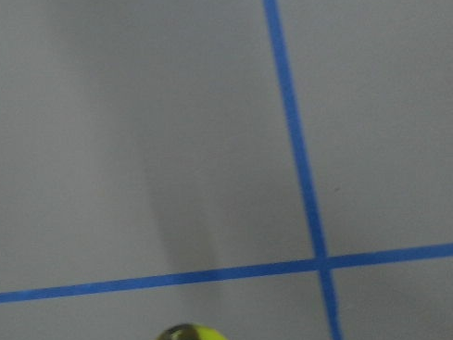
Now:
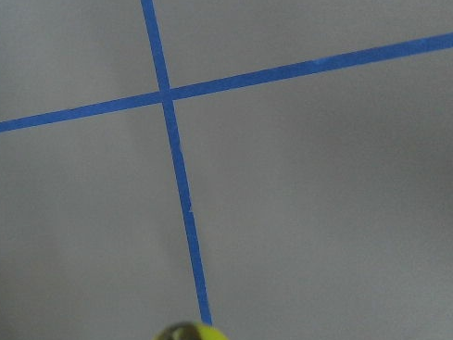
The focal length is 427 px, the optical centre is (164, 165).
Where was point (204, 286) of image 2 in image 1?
out of view
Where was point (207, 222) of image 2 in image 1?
out of view
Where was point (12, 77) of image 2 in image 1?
out of view
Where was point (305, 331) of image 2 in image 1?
out of view
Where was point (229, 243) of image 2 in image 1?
out of view
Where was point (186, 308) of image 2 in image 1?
out of view
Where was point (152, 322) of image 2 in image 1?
out of view
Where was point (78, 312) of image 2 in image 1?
out of view
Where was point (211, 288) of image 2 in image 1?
out of view
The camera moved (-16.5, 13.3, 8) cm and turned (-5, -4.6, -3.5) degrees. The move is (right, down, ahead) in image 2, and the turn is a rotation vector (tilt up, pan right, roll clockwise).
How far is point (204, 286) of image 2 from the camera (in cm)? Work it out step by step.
Same point in image 1: out of view, so can't triangulate
Depth: about 39.8 cm
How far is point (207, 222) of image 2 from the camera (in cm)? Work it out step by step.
Same point in image 1: out of view, so can't triangulate
Depth: about 38.2 cm
